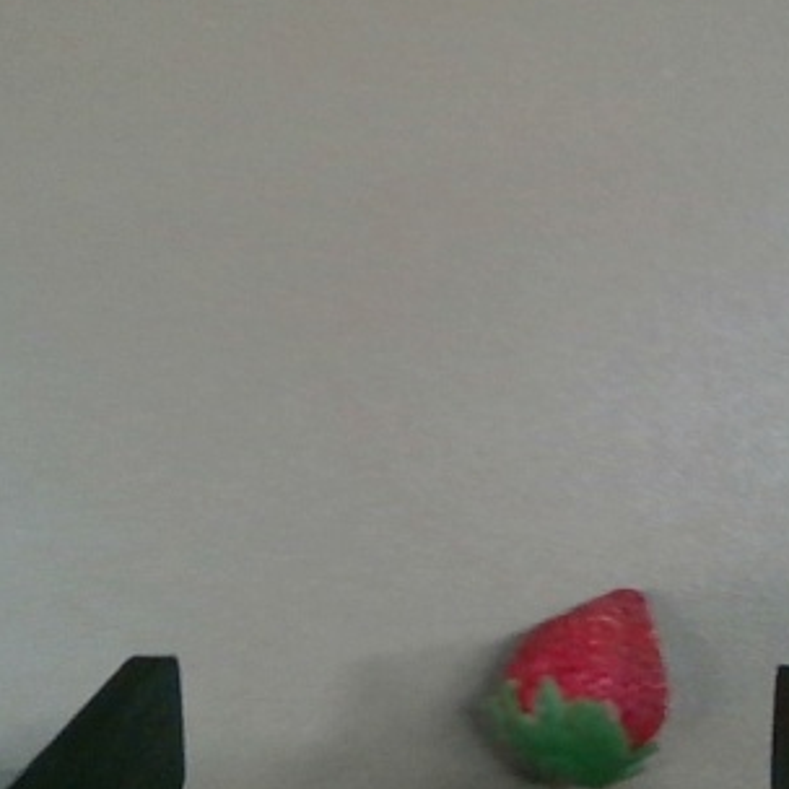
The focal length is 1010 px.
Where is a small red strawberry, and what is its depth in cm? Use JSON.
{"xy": [577, 709], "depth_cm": 16.7}
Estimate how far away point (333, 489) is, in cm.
20.1
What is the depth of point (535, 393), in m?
0.210
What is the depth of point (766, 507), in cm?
20.8
